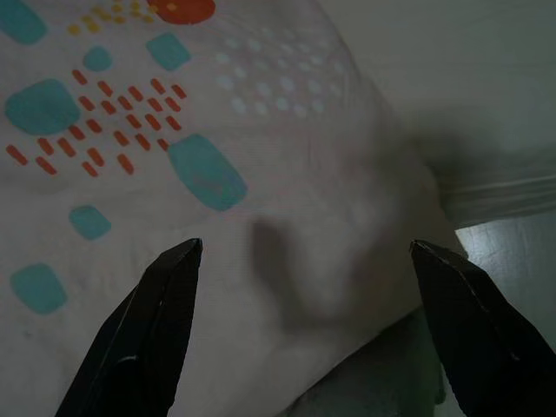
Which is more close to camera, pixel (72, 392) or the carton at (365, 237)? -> I can't tell, because I don't see any carton.
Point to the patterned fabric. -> (130, 129)
